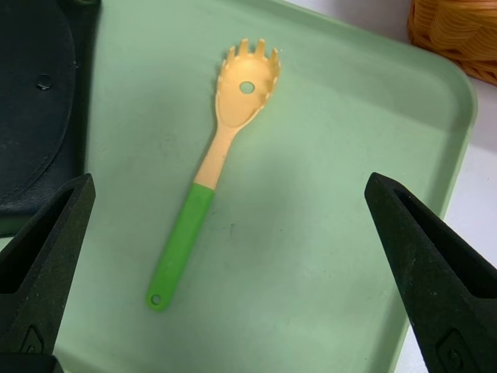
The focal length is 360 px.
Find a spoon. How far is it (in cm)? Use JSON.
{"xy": [212, 164], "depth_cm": 21.3}
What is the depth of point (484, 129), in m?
0.23
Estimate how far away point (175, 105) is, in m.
0.24
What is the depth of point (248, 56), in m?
0.23
